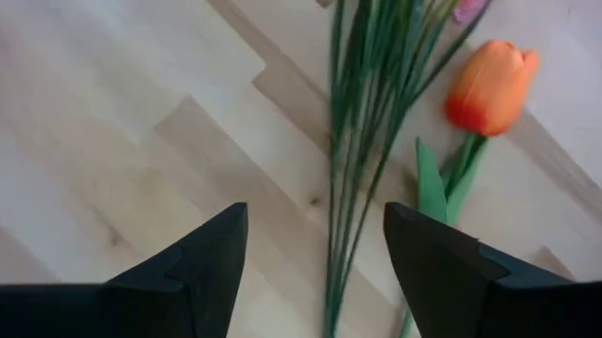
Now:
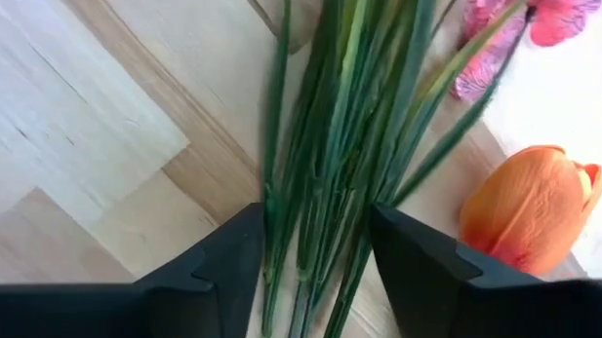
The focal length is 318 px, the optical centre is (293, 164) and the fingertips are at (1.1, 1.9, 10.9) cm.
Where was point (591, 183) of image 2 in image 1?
[523, 59]
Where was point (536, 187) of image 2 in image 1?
[483, 67]
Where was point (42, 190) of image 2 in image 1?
[191, 96]
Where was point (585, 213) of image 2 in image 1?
[520, 80]
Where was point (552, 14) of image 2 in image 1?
out of view
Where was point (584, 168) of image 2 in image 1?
[522, 50]
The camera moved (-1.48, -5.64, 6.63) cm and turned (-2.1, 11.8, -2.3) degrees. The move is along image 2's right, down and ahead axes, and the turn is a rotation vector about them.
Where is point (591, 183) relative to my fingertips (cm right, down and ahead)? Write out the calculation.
In image 1: (523, 59)
Lens distortion: small
Corrected for the turn = (523, 59) rotated by (2.1, -11.8, 2.3) degrees = (441, 66)
Parallax in x = 441 − 591 = -150 px
Pixels from centre = 441 − 293 = 148 px
Depth = (focal length × move right − pixels from centre × move ahead) ÷ parallax = (318 × (-1.48) − 148 × 6.63) ÷ (-150) = (-470.64 − 981.24) ÷ (-150) = -1451.88 ÷ (-150) = 9.7 cm
Right of the camera = (x − centre x) × depth ÷ focal length = (591 − 293) × 9.7 ÷ 318 = 9.1 cm
Down from the camera = (y − centre y) × depth ÷ focal length = (183 − 164) × 9.7 ÷ 318 = 0.6 cm
From the fingertips = (right, down, depth) − fingertips = (9.1, 0.6, 9.7) − (1.1, 1.9, 10.9) = (8.0, -1.3, -1.2) cm
Between the fingers? no
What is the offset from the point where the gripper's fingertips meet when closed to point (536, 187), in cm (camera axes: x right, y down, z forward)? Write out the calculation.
In image 1: (483, 67)
Lens distortion: small
Corrected for the turn = (483, 67) rotated by (2.1, -11.8, 2.3) degrees = (408, 70)
Parallax in x = 408 − 536 = -128 px
Pixels from centre = 408 − 293 = 115 px
Depth = (focal length × move right − pixels from centre × move ahead) ÷ parallax = (318 × (-1.48) − 115 × 6.63) ÷ (-128) = (-470.64 − 762.45) ÷ (-128) = -1233.09 ÷ (-128) = 9.6 cm
Right of the camera = (x − centre x) × depth ÷ focal length = (536 − 293) × 9.6 ÷ 318 = 7.3 cm
Down from the camera = (y − centre y) × depth ÷ focal length = (187 − 164) × 9.6 ÷ 318 = 0.7 cm
From the fingertips = (right, down, depth) − fingertips = (7.3, 0.7, 9.6) − (1.1, 1.9, 10.9) = (6.2, -1.2, -1.3) cm
Between the fingers? no
